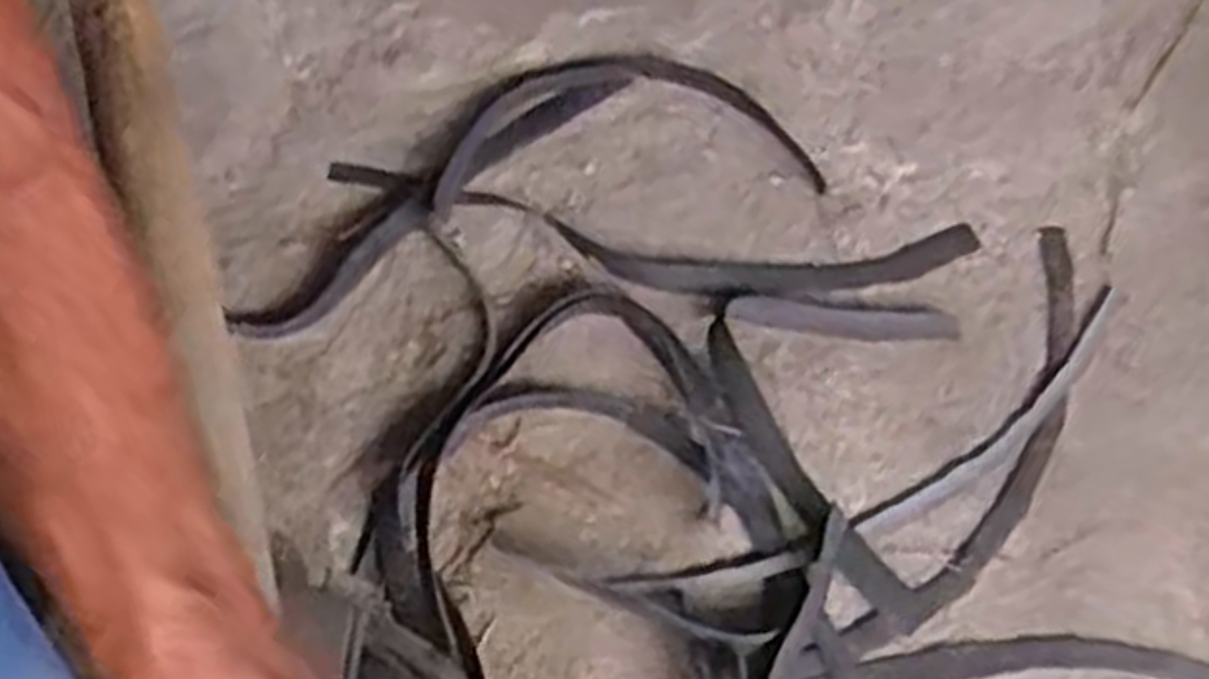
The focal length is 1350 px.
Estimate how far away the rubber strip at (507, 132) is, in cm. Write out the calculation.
Opposite edges: (227, 316), (812, 158)
Actual size ≈ 28.8 cm
Apparent size = √((812 − 227)² + (316 − 158)²) = 606 px
Depth = focal length × actual size / apparent size = 1350 × 28.8 / 606 = 64.2 cm
